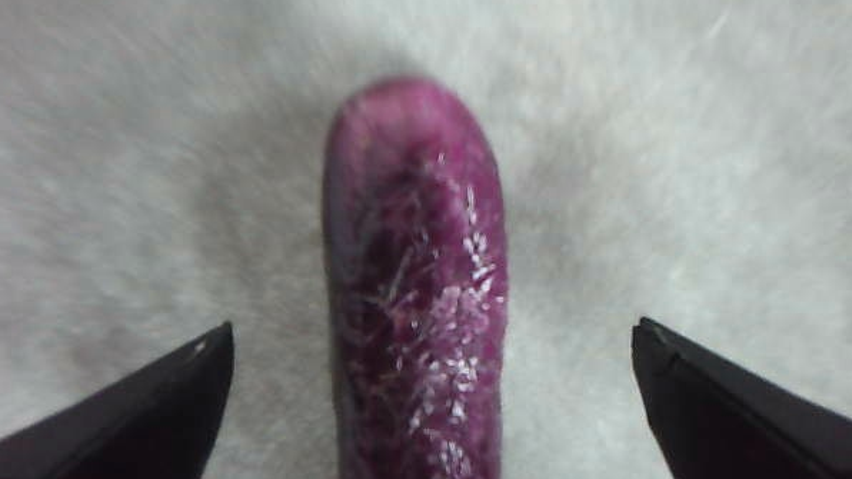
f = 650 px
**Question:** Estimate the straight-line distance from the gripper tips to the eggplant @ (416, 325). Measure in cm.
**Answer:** 0.9

